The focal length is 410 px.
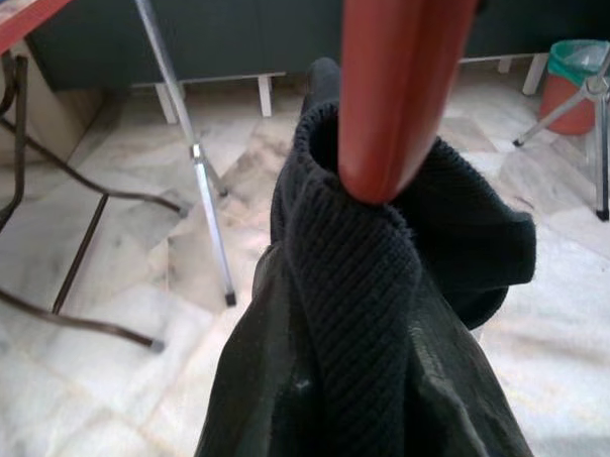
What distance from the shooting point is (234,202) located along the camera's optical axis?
3.759 ft

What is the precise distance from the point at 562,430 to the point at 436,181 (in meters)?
0.834

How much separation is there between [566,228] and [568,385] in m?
0.422

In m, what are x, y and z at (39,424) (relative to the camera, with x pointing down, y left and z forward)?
(0.356, 0.482, 0.741)

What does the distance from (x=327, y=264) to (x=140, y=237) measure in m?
1.095

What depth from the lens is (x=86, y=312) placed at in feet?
2.958

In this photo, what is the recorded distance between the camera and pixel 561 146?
4.094 feet

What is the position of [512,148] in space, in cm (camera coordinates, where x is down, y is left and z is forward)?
(-25.0, -64.8, 125.2)

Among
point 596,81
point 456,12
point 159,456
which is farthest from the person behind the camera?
point 596,81

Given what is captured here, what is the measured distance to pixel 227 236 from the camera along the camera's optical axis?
3.453 ft

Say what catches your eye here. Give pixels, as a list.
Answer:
- red hanger (397, 83)

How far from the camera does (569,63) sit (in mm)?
1212

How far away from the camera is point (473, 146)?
1268 mm

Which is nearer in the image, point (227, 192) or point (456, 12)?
point (456, 12)

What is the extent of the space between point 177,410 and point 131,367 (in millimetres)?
137

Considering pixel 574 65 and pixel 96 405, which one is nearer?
pixel 96 405

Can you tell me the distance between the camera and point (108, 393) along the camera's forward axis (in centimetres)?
77.6

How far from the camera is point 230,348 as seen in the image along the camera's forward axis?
69mm
